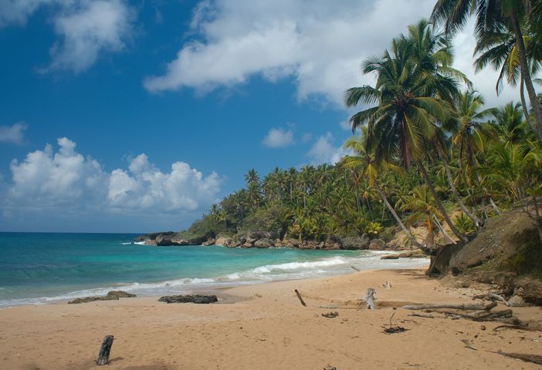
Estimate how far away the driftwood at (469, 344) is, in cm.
706.6
